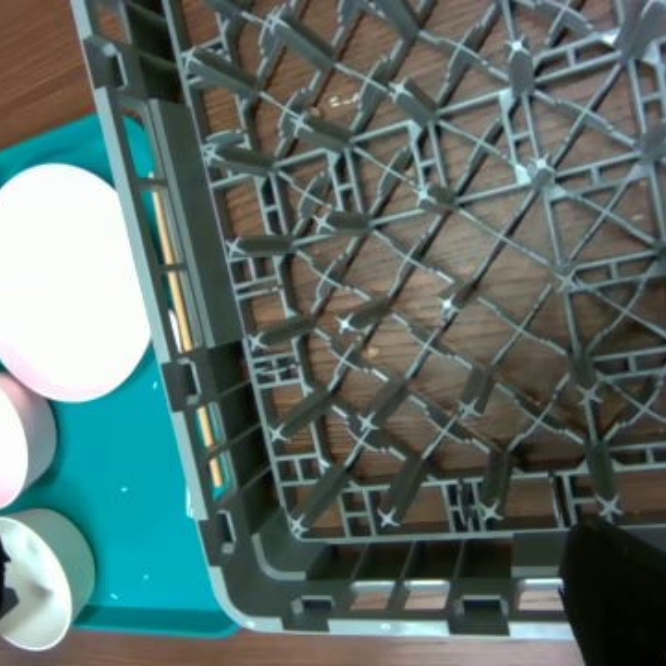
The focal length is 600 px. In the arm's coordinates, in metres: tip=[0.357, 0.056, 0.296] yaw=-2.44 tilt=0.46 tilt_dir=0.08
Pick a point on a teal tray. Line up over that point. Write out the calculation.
Teal tray: at (111, 483)
Where the gripper would land: (467, 316)
Offset right in the image ≈ -0.277 m
Offset up in the image ≈ -0.159 m
Image right, in the arm's axes = (cos(yaw), sin(yaw)) = (cos(-2.44), sin(-2.44)) = (-0.764, -0.645)
Image up, in the arm's axes = (-sin(yaw), cos(yaw)) = (0.645, -0.764)
Move = offset right · image right + offset up · image up = -0.277 · (-0.764, -0.645) + (-0.159) · (0.645, -0.764) = (0.109, 0.300) m
Target = tip + move = (0.357, 0.056) + (0.109, 0.300) = (0.466, 0.356) m
Distance to move = √(0.109² + 0.300²) = 0.319 m
Already lined up (within 0.02 m)? 0.319 ≥ 0.02, so no
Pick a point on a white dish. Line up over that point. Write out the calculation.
White dish: at (58, 295)
Where the gripper would land: (467, 316)
Offset right in the image ≈ -0.314 m
Offset up in the image ≈ -0.002 m
Image right, in the arm's axes = (cos(yaw), sin(yaw)) = (cos(-2.44), sin(-2.44)) = (-0.764, -0.645)
Image up, in the arm's axes = (-sin(yaw), cos(yaw)) = (0.645, -0.764)
Move = offset right · image right + offset up · image up = -0.314 · (-0.764, -0.645) + (-0.002) · (0.645, -0.764) = (0.239, 0.204) m
Target = tip + move = (0.357, 0.056) + (0.239, 0.204) = (0.596, 0.260) m
Distance to move = √(0.239² + 0.204²) = 0.314 m
Already lined up (within 0.02 m)? 0.314 ≥ 0.02, so no
